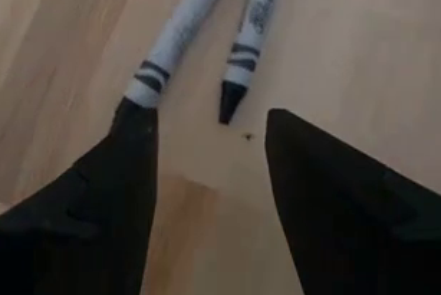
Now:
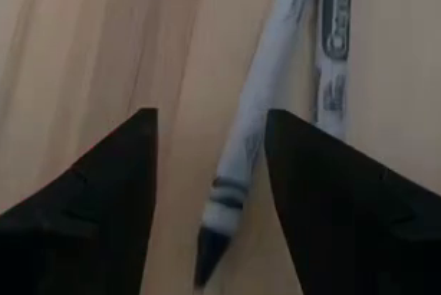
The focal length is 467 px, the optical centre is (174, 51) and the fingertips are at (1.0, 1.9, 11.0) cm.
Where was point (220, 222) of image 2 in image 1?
[139, 95]
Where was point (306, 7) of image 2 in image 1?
out of view
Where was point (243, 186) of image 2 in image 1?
[165, 70]
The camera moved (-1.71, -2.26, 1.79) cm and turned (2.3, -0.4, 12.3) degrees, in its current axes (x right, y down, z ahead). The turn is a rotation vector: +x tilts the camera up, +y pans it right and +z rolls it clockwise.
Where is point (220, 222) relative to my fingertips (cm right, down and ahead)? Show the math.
Same point in image 1: (139, 95)
Lens distortion: small
With the camera's turn undone = (139, 95) rotated by (-2.3, 0.4, -12.3) degrees = (154, 120)
Disparity in y = 120 - 222 = -102 px
Pixels from centre = 120 - 51 = 69 px
Depth = (focal length * move down - pixels from centre * move ahead) / disparity = (467 * (-2.26) - 69 * 1.79) / (-102) = (-1055.42 - 123.51) / (-102) = -1178.93 / (-102) = 11.6 cm
Right of the camera = (x - centre x) * depth / focal length = (220 - 174) * 11.6 / 467 = 1.1 cm
Down from the camera = (y - centre y) * depth / focal length = (222 - 51) * 11.6 / 467 = 4.2 cm
Offset = (right, down, depth) - fingertips = (1.1, 4.2, 11.6) - (1.0, 1.9, 11.0) = (0.1, 2.3, 0.6) cm
Would the fingertips close on that exact spot? no
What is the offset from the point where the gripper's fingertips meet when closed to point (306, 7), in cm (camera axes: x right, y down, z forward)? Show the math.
Same point in image 1: out of view, so can't triangulate
Depth ≈ 12.8 cm
Right of the camera = (x - centre x) * depth / focal length = (306 - 174) * 12.8 / 467 = 3.6 cm
Down from the camera = (y - centre y) * depth / focal length = (7 - 51) * 12.8 / 467 = -1.2 cm
Offset = (right, down, depth) - fingertips = (3.6, -1.2, 12.8) - (1.0, 1.9, 11.0) = (2.6, -3.1, 1.8) cm
Would the fingertips close on that exact spot? no
